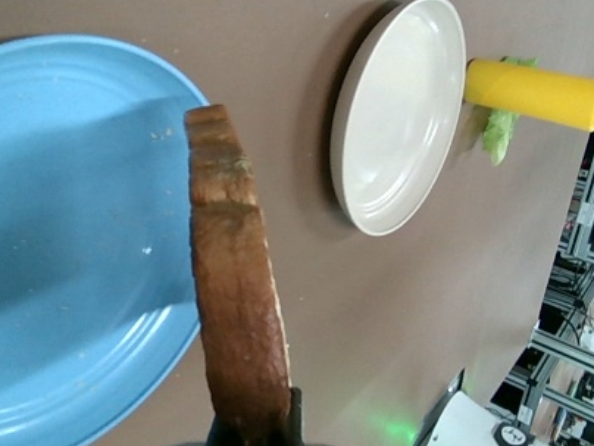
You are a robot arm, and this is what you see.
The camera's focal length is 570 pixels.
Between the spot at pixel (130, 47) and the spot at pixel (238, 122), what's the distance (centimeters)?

11.2

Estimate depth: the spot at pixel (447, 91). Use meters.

0.538

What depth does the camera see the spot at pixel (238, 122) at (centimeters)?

34.7

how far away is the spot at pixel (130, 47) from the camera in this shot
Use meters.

0.242

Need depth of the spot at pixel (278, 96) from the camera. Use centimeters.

37.1

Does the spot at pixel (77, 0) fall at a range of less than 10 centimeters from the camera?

no

